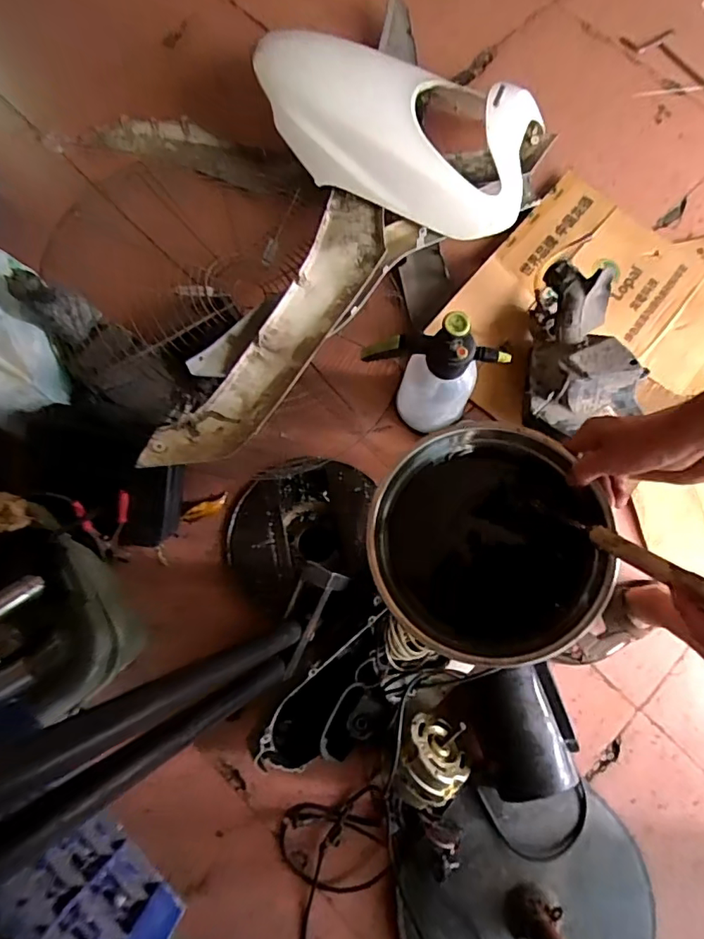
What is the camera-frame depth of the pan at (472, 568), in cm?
58.1
